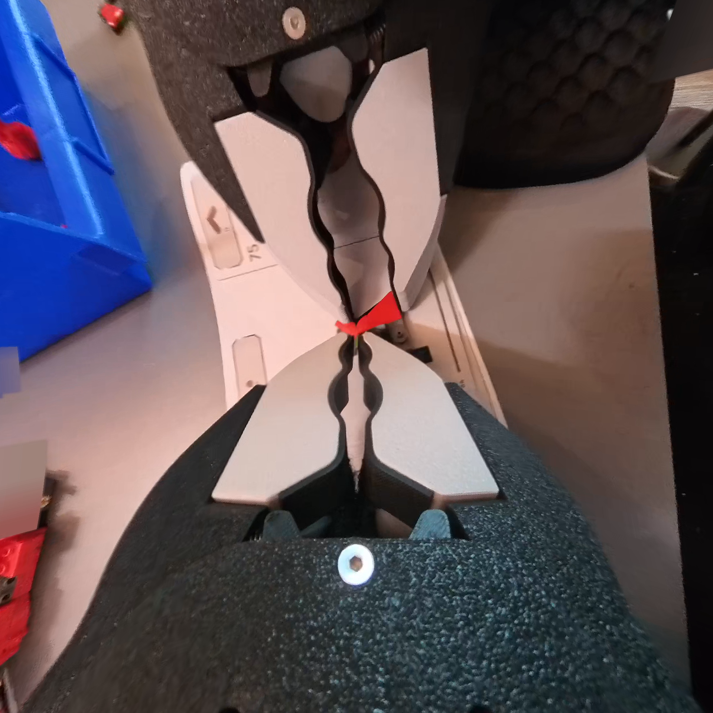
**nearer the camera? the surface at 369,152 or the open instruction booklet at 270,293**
The surface at 369,152.

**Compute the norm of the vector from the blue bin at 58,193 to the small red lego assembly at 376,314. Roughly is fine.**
0.16 m.

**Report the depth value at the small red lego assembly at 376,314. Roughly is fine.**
0.15 m.

